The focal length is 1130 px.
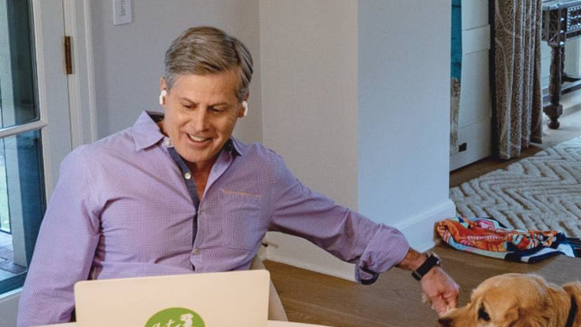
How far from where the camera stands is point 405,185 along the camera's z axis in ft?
14.6

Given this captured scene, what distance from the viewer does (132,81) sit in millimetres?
3802

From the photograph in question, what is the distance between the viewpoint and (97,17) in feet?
11.9

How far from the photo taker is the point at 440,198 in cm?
468

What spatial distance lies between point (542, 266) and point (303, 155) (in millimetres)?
1021

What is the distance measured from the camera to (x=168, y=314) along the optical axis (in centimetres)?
176

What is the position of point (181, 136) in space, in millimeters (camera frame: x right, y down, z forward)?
(-221, -55, 2312)

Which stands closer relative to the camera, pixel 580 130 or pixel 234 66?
pixel 234 66

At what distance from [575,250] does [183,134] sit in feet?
8.48

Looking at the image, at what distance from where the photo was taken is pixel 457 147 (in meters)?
5.71

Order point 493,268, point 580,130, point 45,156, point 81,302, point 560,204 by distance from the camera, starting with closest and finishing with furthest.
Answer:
point 81,302 → point 45,156 → point 493,268 → point 560,204 → point 580,130

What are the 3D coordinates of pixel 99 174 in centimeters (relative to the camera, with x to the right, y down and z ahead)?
(-38, 2, 229)

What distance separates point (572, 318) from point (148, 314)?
45.0 inches

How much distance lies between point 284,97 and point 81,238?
208 cm

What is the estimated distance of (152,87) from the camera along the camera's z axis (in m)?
3.90

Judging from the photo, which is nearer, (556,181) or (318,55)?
(318,55)

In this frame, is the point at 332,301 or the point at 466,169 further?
the point at 466,169

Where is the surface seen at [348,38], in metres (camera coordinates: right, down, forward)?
(0.21, -0.44, 4.03)

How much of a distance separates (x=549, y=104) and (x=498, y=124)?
112cm

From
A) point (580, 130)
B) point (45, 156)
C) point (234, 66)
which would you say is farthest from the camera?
point (580, 130)

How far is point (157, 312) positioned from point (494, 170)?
13.7 feet

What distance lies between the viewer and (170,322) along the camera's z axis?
1768mm

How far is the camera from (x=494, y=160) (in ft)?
19.5
